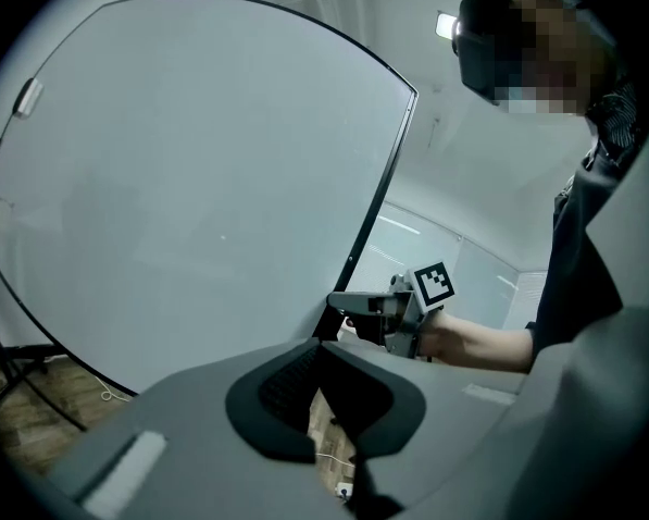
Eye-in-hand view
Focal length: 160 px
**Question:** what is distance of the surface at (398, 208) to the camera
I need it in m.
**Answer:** 2.11

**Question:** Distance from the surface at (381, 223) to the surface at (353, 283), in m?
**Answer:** 0.89

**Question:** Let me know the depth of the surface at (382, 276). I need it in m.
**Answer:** 2.06

